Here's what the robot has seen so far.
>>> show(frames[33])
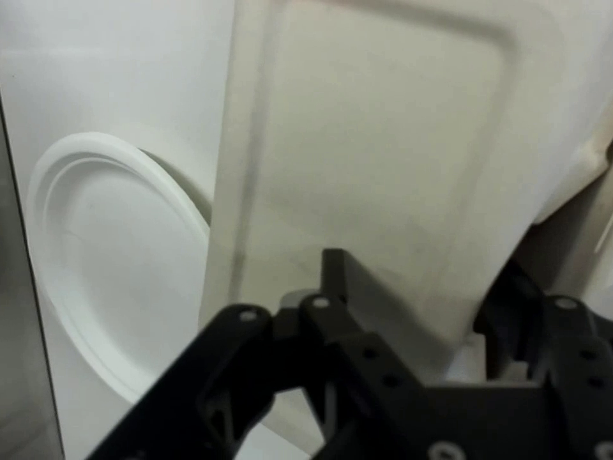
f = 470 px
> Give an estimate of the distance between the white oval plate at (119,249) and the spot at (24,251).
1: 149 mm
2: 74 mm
1
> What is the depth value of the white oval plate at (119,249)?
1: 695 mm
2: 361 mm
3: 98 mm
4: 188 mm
2
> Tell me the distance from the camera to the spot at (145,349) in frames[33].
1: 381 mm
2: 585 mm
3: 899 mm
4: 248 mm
1
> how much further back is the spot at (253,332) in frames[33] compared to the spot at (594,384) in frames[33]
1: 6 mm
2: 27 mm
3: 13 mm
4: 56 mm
2
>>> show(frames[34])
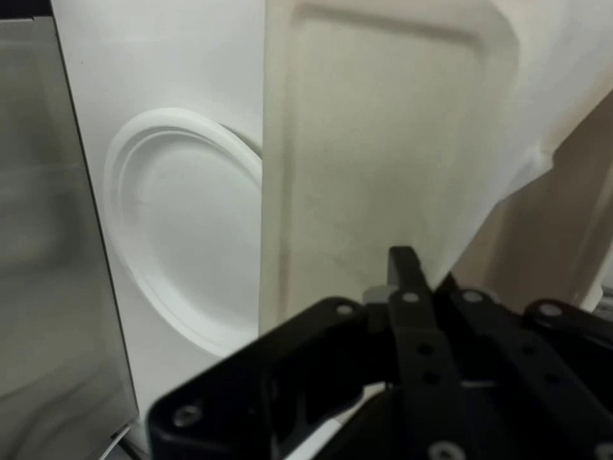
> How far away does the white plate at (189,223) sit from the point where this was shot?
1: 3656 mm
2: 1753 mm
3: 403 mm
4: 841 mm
3
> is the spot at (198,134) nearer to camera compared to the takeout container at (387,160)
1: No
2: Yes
1
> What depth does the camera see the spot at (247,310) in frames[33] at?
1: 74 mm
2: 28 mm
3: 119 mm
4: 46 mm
3
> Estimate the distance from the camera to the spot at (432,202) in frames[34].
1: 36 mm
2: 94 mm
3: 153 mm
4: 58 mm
3
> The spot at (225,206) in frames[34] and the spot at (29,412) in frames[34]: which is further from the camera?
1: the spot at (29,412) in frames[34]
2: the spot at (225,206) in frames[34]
1
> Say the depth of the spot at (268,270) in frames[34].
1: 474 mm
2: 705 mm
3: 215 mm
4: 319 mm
3
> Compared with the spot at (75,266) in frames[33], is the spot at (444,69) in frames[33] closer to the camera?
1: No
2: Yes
2
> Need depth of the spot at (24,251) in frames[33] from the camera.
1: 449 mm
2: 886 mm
1
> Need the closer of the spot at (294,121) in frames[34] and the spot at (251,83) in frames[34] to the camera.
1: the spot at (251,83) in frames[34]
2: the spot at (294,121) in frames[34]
2
